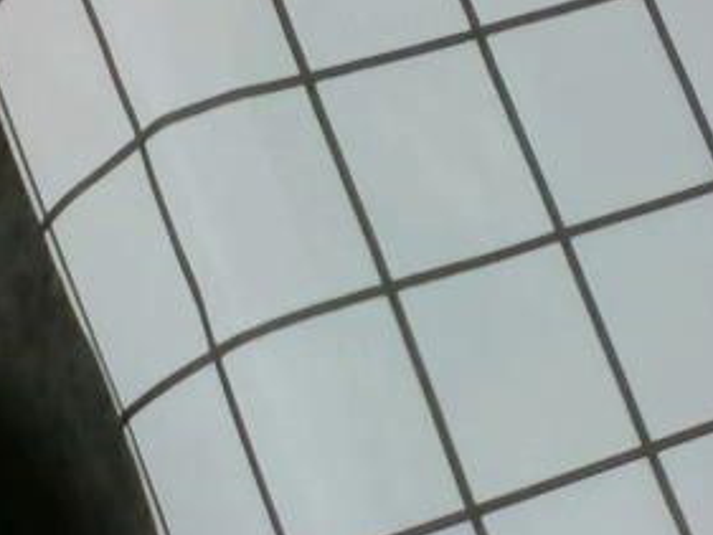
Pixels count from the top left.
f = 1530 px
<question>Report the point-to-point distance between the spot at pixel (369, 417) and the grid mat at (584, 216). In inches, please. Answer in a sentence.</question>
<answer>It comes to 3 inches.</answer>
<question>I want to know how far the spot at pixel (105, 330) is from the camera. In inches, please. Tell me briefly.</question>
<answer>13 inches from the camera.</answer>
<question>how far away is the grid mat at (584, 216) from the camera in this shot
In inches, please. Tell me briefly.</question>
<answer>13 inches from the camera.</answer>
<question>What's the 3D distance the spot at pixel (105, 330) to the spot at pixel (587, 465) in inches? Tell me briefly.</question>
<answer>Somewhere around 4 inches.</answer>
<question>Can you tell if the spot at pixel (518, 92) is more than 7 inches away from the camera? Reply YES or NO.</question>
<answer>YES</answer>
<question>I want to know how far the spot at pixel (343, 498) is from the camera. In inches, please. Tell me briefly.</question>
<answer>Maybe 12 inches.</answer>
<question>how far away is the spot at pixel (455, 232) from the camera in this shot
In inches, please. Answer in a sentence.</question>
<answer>The spot at pixel (455, 232) sits about 13 inches away.</answer>
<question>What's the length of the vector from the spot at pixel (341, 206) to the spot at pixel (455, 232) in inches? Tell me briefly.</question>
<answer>1 inch or so.</answer>
